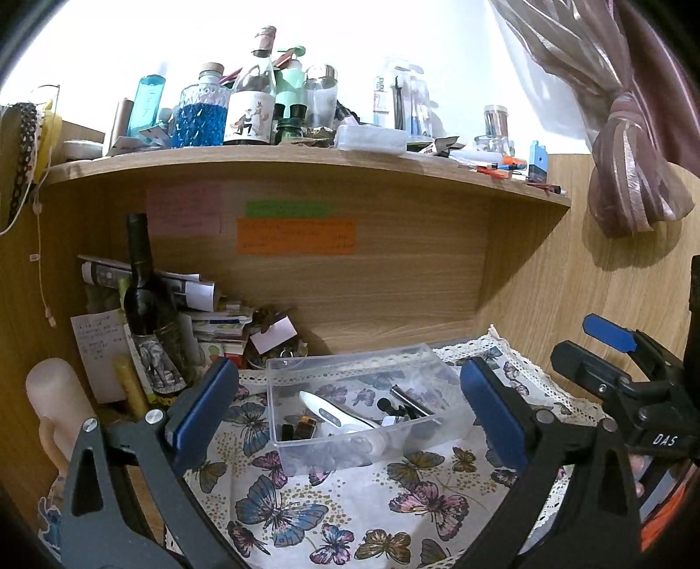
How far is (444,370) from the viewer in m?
0.373

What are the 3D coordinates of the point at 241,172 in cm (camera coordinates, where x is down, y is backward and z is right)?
(-14.0, -30.0, -13.8)

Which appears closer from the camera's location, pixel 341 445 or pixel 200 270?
pixel 341 445

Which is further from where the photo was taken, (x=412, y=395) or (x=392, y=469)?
(x=412, y=395)

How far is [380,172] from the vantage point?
0.869ft

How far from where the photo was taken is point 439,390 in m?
0.410

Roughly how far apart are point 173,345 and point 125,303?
8.0cm

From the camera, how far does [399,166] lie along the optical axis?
0.244m

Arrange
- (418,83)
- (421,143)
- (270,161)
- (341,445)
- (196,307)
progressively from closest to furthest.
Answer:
(270,161)
(341,445)
(421,143)
(196,307)
(418,83)

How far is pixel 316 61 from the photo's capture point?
373mm

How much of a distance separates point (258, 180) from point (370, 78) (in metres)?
0.289

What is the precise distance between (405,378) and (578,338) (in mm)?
325

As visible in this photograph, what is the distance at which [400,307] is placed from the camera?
1.806 feet

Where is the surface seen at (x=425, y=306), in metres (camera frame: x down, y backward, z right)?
(0.050, -0.568, 0.163)

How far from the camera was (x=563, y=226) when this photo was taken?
14.02 inches

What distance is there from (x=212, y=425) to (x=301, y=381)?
36.2cm

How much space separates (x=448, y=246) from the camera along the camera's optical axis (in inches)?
21.19

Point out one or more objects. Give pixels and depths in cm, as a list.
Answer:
- dark wine bottle [151, 307]: 24.6 cm
